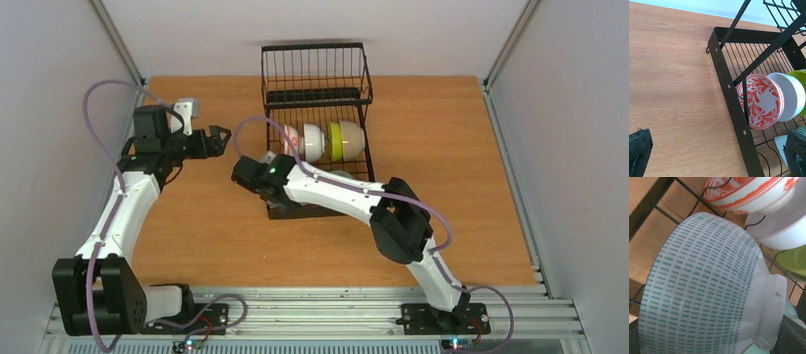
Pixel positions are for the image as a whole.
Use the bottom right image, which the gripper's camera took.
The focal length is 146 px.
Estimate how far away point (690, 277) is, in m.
0.06
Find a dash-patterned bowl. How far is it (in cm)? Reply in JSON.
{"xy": [703, 287], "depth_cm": 6.2}
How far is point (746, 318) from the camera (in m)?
0.07
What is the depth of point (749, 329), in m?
0.07
